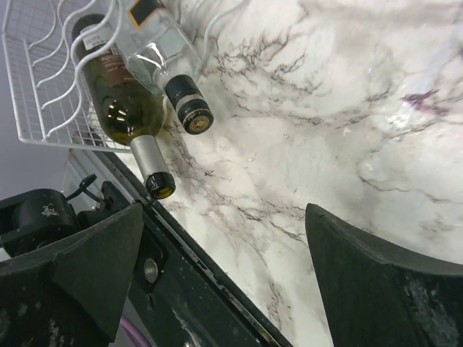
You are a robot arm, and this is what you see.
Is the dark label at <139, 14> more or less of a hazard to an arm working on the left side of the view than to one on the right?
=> more
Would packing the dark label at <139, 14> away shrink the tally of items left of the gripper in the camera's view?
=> yes
